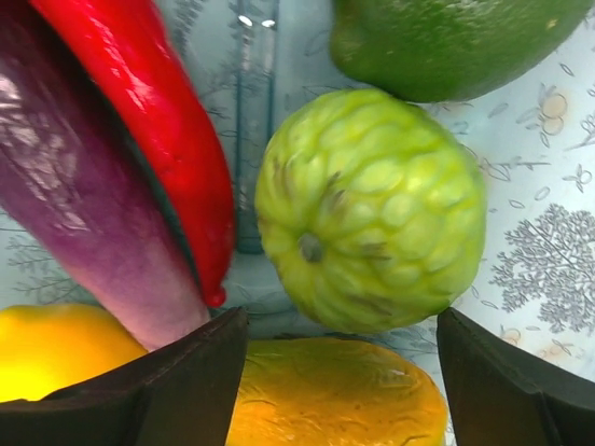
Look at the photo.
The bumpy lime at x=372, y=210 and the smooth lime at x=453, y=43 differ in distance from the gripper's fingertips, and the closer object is the bumpy lime.
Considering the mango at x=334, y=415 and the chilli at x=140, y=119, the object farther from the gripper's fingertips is the chilli.
